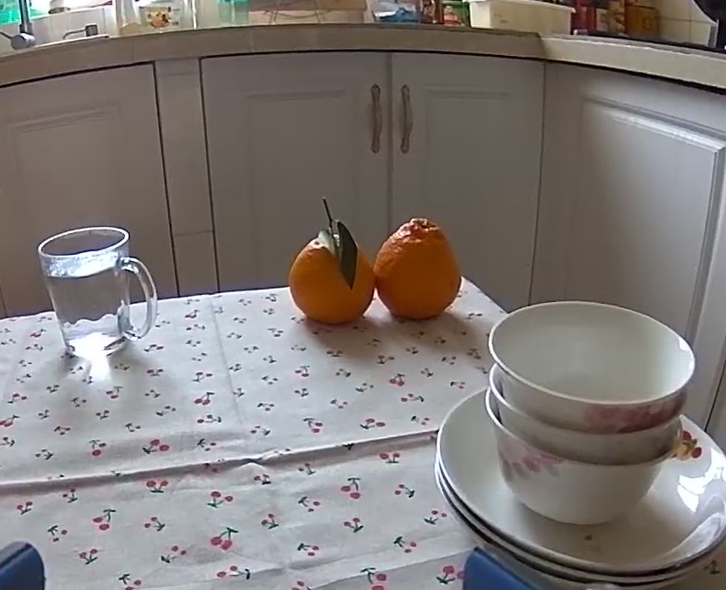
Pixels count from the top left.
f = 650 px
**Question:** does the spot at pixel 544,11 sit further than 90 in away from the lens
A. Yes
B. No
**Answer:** B.

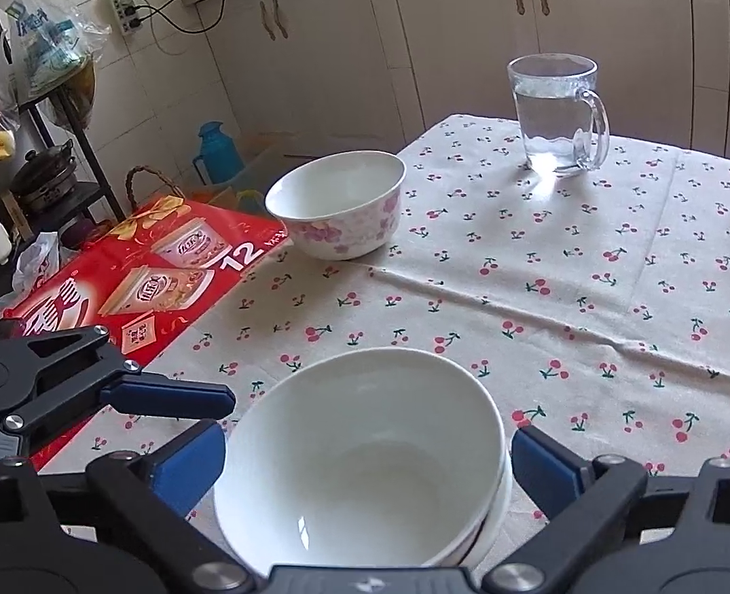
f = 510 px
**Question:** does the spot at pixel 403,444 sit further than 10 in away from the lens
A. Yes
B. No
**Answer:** B.

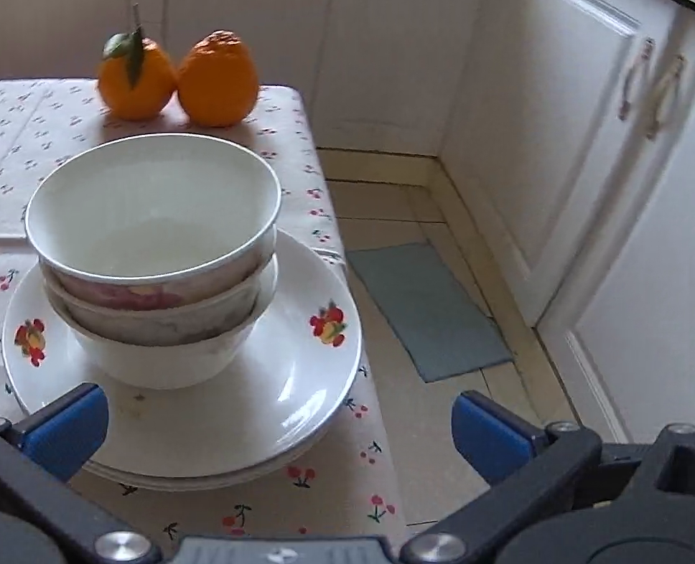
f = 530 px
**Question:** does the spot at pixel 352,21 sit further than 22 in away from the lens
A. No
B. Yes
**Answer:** B.

